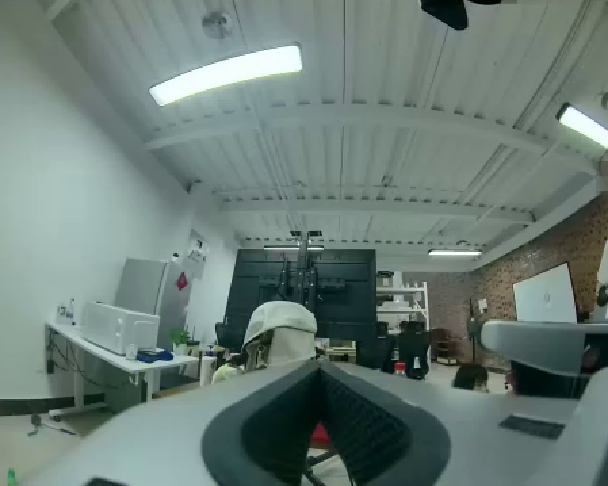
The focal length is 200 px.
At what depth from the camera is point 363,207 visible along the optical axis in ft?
11.738

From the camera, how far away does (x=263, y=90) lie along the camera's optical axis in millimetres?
1936

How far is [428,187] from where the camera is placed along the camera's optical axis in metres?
3.060

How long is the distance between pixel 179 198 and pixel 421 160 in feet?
12.214

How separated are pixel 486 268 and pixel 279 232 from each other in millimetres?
5739

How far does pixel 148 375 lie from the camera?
1050 mm

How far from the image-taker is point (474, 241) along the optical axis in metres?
4.442

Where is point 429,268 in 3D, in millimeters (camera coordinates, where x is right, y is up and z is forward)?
(3423, -665, 4949)

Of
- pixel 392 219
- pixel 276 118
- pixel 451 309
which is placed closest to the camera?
pixel 276 118

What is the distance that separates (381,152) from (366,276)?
1.848 m

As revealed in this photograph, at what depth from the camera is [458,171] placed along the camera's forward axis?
2.598 metres

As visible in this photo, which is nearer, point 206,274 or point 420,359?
point 420,359

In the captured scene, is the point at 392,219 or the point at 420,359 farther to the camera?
the point at 392,219

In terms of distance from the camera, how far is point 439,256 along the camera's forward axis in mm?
5019

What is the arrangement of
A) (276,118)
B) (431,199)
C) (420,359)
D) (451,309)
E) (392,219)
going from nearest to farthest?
1. (276,118)
2. (420,359)
3. (431,199)
4. (392,219)
5. (451,309)

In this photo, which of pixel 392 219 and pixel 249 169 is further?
pixel 392 219

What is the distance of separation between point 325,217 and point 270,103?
255.2 cm

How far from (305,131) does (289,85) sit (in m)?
0.636

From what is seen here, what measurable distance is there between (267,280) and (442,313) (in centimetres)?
589.3

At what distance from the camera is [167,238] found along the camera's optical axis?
110.02 inches

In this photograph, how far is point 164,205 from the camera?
2728 millimetres

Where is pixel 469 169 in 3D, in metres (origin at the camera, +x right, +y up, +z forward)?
(2.497, 1.179, 2.515)

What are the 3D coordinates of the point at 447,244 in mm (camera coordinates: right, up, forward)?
(3746, 18, 4642)
